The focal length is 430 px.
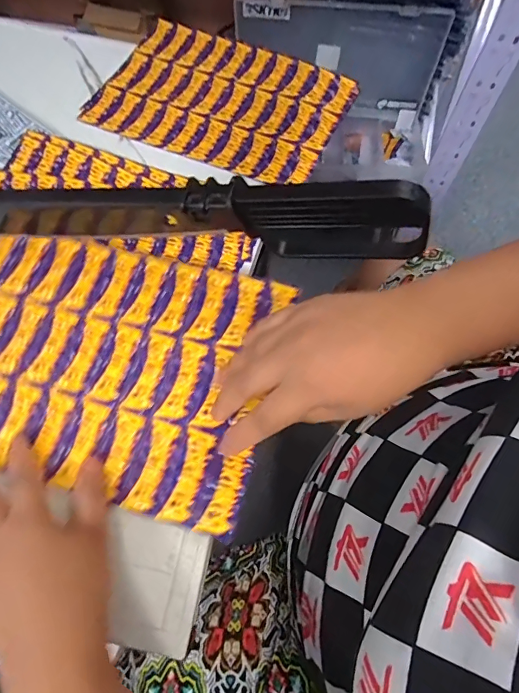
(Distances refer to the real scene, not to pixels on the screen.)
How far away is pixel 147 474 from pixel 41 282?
0.594ft

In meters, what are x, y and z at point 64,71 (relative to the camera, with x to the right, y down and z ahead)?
(-0.225, -0.318, 0.493)

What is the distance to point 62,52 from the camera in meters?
0.501

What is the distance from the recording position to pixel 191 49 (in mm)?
499

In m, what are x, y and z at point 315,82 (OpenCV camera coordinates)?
(0.062, -0.296, 0.480)

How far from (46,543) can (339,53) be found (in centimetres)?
88.2

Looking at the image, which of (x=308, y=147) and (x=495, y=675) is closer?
(x=495, y=675)

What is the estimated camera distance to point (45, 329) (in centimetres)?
32.7

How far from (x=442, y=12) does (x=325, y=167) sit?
30.1 centimetres

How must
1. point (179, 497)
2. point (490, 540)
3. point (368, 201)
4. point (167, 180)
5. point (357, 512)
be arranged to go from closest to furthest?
point (490, 540)
point (368, 201)
point (179, 497)
point (357, 512)
point (167, 180)

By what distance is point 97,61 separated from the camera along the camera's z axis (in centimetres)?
49.5

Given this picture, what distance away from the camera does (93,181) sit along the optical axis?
413 mm

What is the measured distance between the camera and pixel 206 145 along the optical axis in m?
0.444

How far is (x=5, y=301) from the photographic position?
1.102 ft

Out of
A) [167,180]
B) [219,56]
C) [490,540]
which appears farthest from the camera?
[219,56]

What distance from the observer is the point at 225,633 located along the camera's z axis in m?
0.358

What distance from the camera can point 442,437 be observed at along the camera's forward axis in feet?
0.991

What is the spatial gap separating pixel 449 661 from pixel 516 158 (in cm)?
119.5

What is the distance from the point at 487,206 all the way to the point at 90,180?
3.188ft

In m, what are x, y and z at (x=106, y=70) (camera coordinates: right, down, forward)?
(-0.176, -0.317, 0.492)

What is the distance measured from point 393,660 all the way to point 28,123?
1.743ft

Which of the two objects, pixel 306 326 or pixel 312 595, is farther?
pixel 312 595

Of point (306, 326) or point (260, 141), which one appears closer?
point (306, 326)
